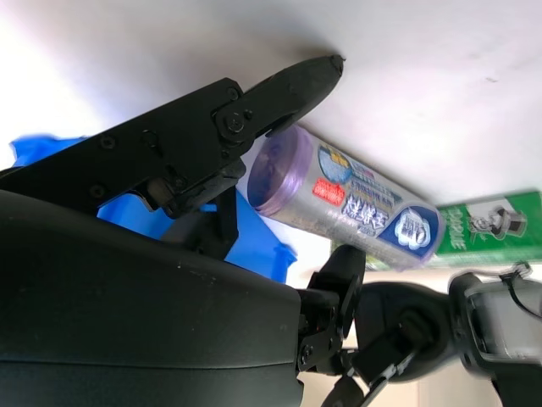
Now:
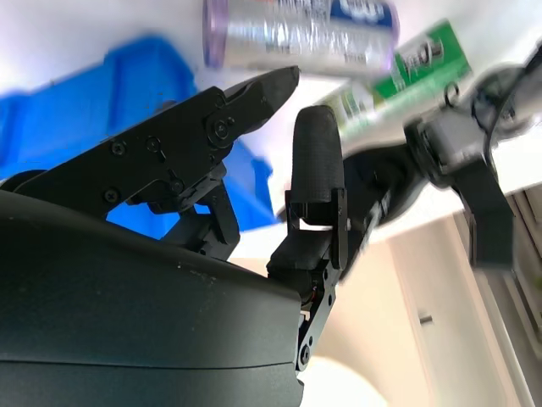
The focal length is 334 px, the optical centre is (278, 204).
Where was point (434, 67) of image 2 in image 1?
[508, 242]
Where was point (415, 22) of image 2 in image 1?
[495, 183]
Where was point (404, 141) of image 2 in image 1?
[445, 296]
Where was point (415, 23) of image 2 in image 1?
[495, 183]
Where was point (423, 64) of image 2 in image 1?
[493, 233]
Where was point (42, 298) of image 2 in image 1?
on the gripper
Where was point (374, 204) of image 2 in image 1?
[389, 367]
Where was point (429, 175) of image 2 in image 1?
[464, 355]
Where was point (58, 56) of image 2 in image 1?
[89, 121]
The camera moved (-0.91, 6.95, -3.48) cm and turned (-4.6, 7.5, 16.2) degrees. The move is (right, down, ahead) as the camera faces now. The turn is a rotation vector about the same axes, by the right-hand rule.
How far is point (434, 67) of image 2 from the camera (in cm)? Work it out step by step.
In image 1: (508, 242)
Lens distortion: small
Without the rotation = (508, 242) rotated by (4.6, -7.5, -16.2) degrees = (447, 159)
Parallax in y = 159 - 67 = 92 px
Pixels from centre = 159 - 204 = -45 px
Depth = (focal length * move down - pixels from centre * move ahead) / parallax = (334 * 6.95 - (-45) * (-3.48)) / 92 = (2321.3 - 156.6) / 92 = 2164.7 / 92 = 23.5 cm
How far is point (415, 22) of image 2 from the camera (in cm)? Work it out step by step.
In image 1: (495, 183)
Lens distortion: small
Without the rotation = (495, 183) rotated by (4.6, -7.5, -16.2) degrees = (424, 108)
Parallax in y = 108 - 22 = 86 px
Pixels from centre = 108 - 204 = -96 px
Depth = (focal length * move down - pixels from centre * move ahead) / parallax = (334 * 6.95 - (-96) * (-3.48)) / 86 = (2321.3 - 334.08) / 86 = 1987.22 / 86 = 23.1 cm
